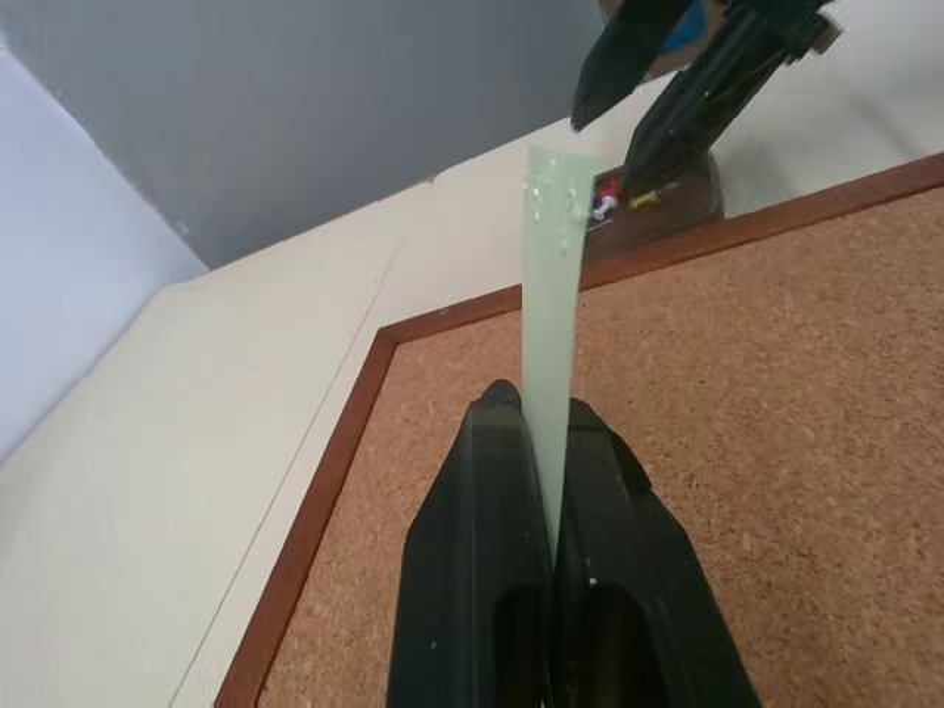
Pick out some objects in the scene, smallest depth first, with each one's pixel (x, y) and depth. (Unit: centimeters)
1. cork board: [782, 396], 16.9 cm
2. colorful push pin: [651, 198], 28.3 cm

